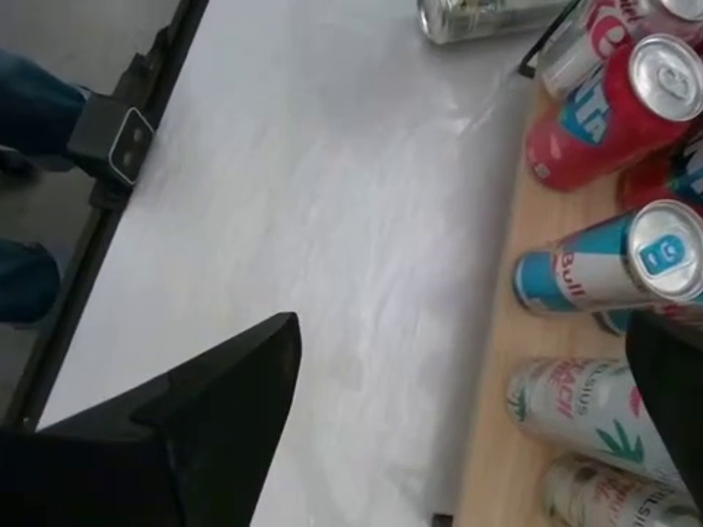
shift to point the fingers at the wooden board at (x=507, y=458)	Right by 0.052m, down by 0.186m
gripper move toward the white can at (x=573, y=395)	Right by 0.076m, down by 0.105m, forward by 0.124m
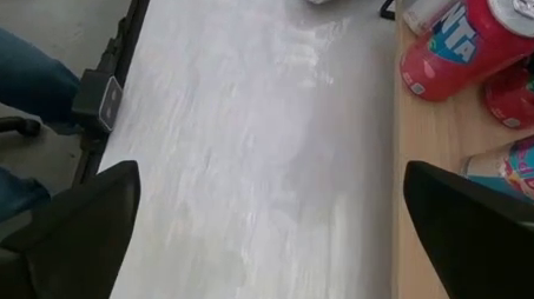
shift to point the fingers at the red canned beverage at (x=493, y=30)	Right by 0.174m, up by 0.022m
